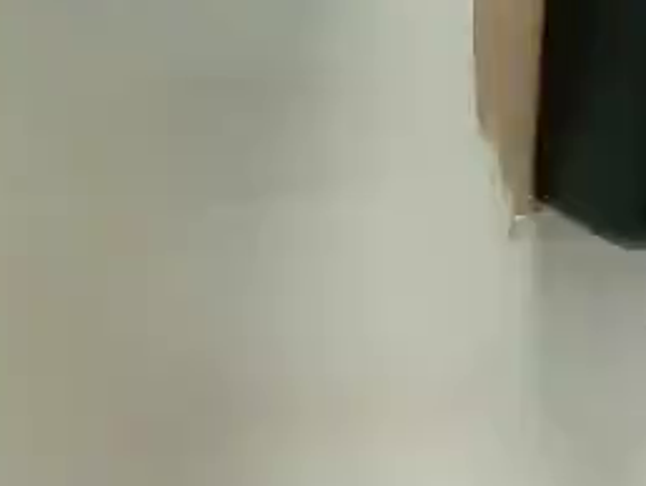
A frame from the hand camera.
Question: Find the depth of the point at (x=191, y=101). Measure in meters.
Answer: 0.217 m

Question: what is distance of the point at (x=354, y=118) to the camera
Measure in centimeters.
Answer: 22.2 cm

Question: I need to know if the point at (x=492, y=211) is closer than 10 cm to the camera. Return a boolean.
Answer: false

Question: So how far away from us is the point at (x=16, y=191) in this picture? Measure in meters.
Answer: 0.222 m

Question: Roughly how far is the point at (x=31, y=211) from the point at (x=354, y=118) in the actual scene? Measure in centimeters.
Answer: 11.6 cm

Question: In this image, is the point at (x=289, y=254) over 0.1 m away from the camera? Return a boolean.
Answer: true

